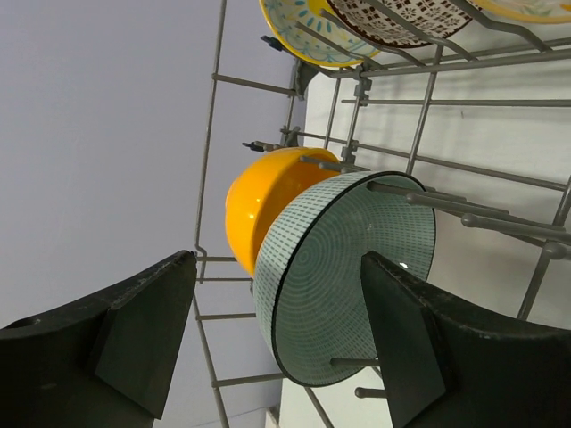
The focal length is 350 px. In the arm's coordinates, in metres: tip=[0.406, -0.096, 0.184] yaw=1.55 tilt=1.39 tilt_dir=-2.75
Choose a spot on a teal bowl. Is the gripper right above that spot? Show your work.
Teal bowl: at (308, 294)
Going straight down, the gripper lands at: (274, 256)
Gap right in the image ≈ -0.037 m (measured in the arm's xy plane; from this camera angle, the point appears right of the landing spot)
Gap up in the image ≈ -0.015 m
Image right, in the arm's axes = (cos(yaw), sin(yaw)) = (cos(1.55), sin(1.55)) = (0.021, 1.000)
Image up, in the arm's axes = (-sin(yaw), cos(yaw)) = (-1.000, 0.021)
Move = gap right · image right + gap up · image up = -0.037 · (0.021, 1.000) + (-0.015) · (-1.000, 0.021) = (0.014, -0.037) m
New position = tip + move = (0.406, -0.096) + (0.014, -0.037) = (0.420, -0.133) m
Distance to move = √(0.014² + (-0.037)²) = 0.040 m
Lined up (within 0.02 m)? 0.040 ≥ 0.02, so no
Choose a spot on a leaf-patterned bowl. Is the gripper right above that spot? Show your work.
Leaf-patterned bowl: at (316, 55)
Going straight down, the gripper lands at: (274, 256)
Gap right in the image ≈ -0.067 m (measured in the arm's xy plane; from this camera angle, the point appears right of the landing spot)
Gap up in the image ≈ 0.170 m
Image right, in the arm's axes = (cos(yaw), sin(yaw)) = (cos(1.55), sin(1.55)) = (0.021, 1.000)
Image up, in the arm's axes = (-sin(yaw), cos(yaw)) = (-1.000, 0.021)
Move = gap right · image right + gap up · image up = -0.067 · (0.021, 1.000) + 0.170 · (-1.000, 0.021) = (-0.171, -0.063) m
New position = tip + move = (0.406, -0.096) + (-0.171, -0.063) = (0.235, -0.159) m
Distance to move = √((-0.171)² + (-0.063)²) = 0.182 m
Lined up (within 0.02 m)? 0.182 ≥ 0.02, so no
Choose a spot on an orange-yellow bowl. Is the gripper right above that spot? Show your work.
Orange-yellow bowl: at (272, 182)
Going straight down, the gripper lands at: (274, 256)
Gap right in the image ≈ -0.056 m
Gap up in the image ≈ 0.055 m
Image right, in the arm's axes = (cos(yaw), sin(yaw)) = (cos(1.55), sin(1.55)) = (0.021, 1.000)
Image up, in the arm's axes = (-sin(yaw), cos(yaw)) = (-1.000, 0.021)
Move = gap right · image right + gap up · image up = -0.056 · (0.021, 1.000) + 0.055 · (-1.000, 0.021) = (-0.056, -0.055) m
New position = tip + move = (0.406, -0.096) + (-0.056, -0.055) = (0.350, -0.151) m
Distance to move = √((-0.056)² + (-0.055)²) = 0.078 m
Lined up (within 0.02 m)? 0.078 ≥ 0.02, so no
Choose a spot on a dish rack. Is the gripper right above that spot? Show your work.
Dish rack: at (518, 55)
Going straight down, the gripper lands at: (274, 256)
Gap right in the image ≈ 0.041 m
Gap up in the image ≈ 0.114 m
Image right, in the arm's axes = (cos(yaw), sin(yaw)) = (cos(1.55), sin(1.55)) = (0.021, 1.000)
Image up, in the arm's axes = (-sin(yaw), cos(yaw)) = (-1.000, 0.021)
Move = gap right · image right + gap up · image up = 0.041 · (0.021, 1.000) + 0.114 · (-1.000, 0.021) = (-0.113, 0.043) m
New position = tip + move = (0.406, -0.096) + (-0.113, 0.043) = (0.293, -0.053) m
Distance to move = √((-0.113)² + 0.043²) = 0.121 m
Lined up (within 0.02 m)? 0.121 ≥ 0.02, so no
